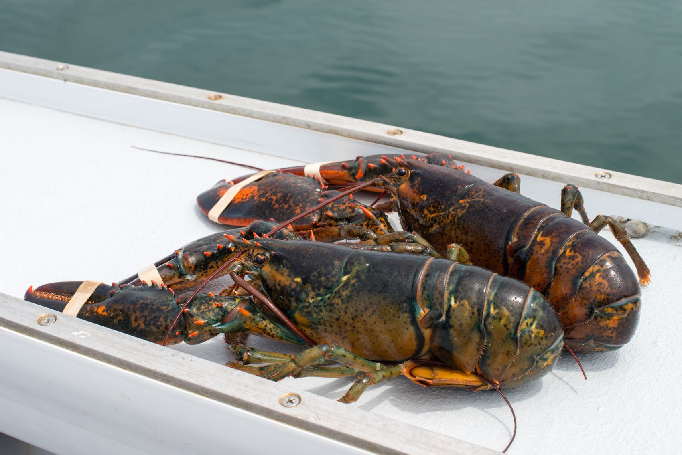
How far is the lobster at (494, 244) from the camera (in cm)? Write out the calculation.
Endpoints: (384, 158), (632, 337)
Physical span ≈ 16.6 cm
Apparent span = sqrt((632 - 384)^2 + (337 - 158)^2) = 306 px
Focal length ≈ 1200 px
Depth = focal length * physical span / apparent span = 1200 * 16.6 / 306 = 65.1 cm
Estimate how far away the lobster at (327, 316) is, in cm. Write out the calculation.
Endpoints: (40, 286), (524, 384)
Physical span ≈ 25.2 cm
Apparent span = sqrt((524 - 40)^2 + (384 - 286)^2) = 494 px
Depth = focal length * physical span / apparent span = 1200 * 25.2 / 494 = 61.2 cm
